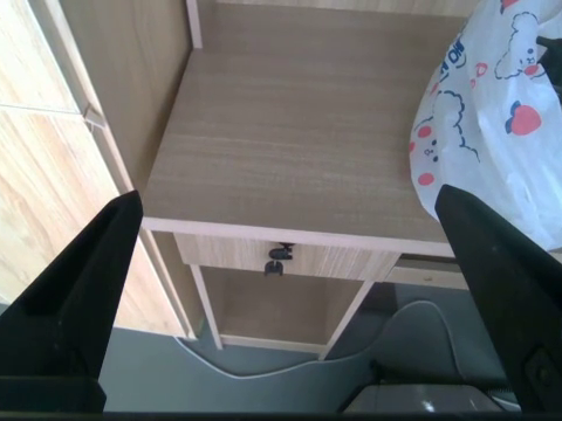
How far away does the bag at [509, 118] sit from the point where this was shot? 373 millimeters
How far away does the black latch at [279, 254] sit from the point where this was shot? 479 millimeters
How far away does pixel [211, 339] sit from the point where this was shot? 1070 millimeters
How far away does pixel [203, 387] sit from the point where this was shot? 994 millimeters
